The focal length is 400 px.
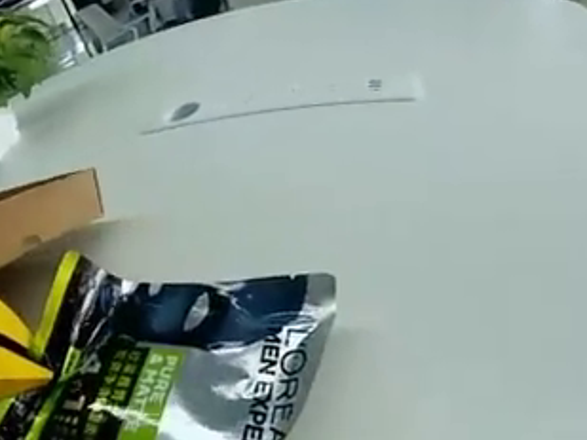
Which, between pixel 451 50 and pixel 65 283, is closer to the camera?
pixel 65 283

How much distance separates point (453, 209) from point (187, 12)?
15.394 ft

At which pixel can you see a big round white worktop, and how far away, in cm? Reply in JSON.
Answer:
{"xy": [570, 232], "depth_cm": 20.2}

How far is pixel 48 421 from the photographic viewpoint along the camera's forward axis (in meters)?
0.143

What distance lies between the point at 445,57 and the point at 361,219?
0.952ft

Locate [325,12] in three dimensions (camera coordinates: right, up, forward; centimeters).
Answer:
(6.4, 39.2, 67.5)

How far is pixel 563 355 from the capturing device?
0.150m

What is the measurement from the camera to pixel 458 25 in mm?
509

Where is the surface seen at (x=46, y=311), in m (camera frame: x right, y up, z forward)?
(-0.127, -0.043, 0.174)

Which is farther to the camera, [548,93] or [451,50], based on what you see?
[451,50]

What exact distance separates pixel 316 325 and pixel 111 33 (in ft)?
10.999

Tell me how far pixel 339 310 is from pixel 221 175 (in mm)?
166

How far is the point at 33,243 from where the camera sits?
8.69 inches

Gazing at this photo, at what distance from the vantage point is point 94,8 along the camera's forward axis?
8.897 ft

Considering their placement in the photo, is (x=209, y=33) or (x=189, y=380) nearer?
(x=189, y=380)

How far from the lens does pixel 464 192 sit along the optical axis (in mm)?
244

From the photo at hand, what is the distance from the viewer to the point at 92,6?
8.865ft

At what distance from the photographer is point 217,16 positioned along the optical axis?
901mm

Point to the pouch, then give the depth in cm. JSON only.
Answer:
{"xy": [171, 393], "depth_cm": 15.0}
